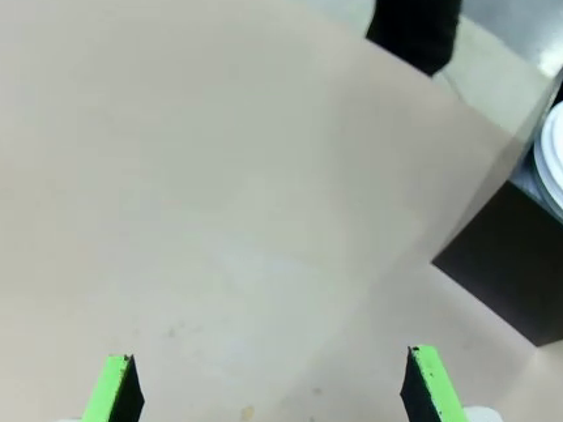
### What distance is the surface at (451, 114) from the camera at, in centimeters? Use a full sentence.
Measured from the camera, the surface at (451, 114) is 40 centimeters away.

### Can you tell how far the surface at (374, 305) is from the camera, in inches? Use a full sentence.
The depth of the surface at (374, 305) is 13 inches.

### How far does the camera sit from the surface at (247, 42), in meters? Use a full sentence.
The surface at (247, 42) appears at a camera distance of 0.43 meters.

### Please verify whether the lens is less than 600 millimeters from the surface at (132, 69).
Yep

